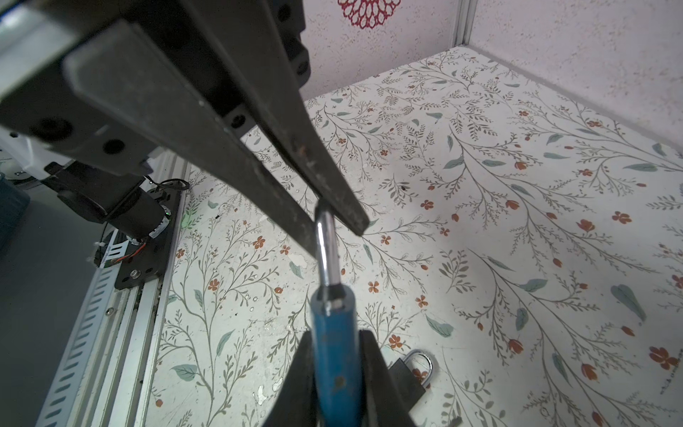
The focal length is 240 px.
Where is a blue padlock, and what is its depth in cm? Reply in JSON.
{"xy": [334, 355], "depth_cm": 6.5}
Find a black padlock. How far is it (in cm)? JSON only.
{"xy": [406, 373], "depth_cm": 22.0}
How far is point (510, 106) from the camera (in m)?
0.433
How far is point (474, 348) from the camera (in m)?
0.229
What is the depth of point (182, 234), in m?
0.394
